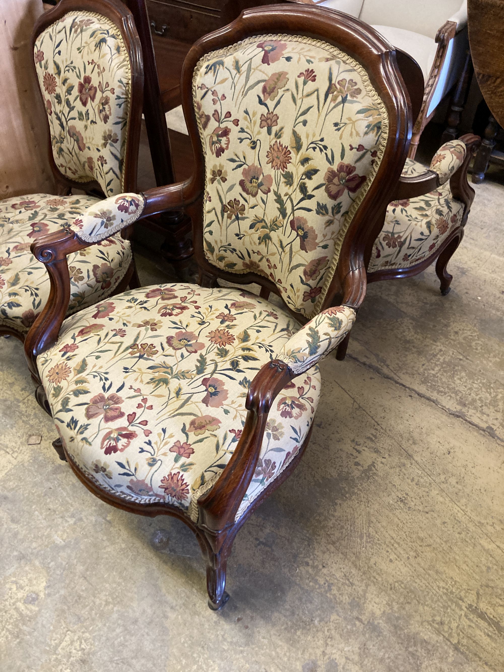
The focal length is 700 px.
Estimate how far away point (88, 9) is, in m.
1.733
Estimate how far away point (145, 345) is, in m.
1.481
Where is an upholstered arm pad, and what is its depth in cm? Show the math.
Position in the image: (316, 339)
Edges: (287, 364), (353, 308)
Span in pixels = √((353 - 287)² + (364 - 308)²) = 87 px
Real span ≈ 15.5 cm
Depth = focal length × real span / span in pixels = 700 × 15.5 / 87 = 124.7 cm
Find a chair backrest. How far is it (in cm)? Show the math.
Position in the image: (293, 145)
Edges: (285, 301), (304, 5)
Span in pixels = √((304 - 285)² + (301 - 5)²) = 297 px
Real span ≈ 58.5 cm
Depth = focal length × real span / span in pixels = 700 × 58.5 / 297 = 137.9 cm
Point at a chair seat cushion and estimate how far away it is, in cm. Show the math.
Position in the image: (172, 391)
Edges: (47, 395), (319, 383)
Span in pixels = √((319 - 47)² + (395 - 383)²) = 272 px
Real span ≈ 55.1 cm
Depth = focal length × real span / span in pixels = 700 × 55.1 / 272 = 141.8 cm
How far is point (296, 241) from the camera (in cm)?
142.8
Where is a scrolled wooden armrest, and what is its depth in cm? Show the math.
Position in the image: (245, 451)
Edges: (212, 529), (279, 361)
Span in pixels = √((279 - 212)² + (529 - 361)²) = 181 px
Real span ≈ 32.5 cm
Depth = focal length × real span / span in pixels = 700 × 32.5 / 181 = 125.7 cm
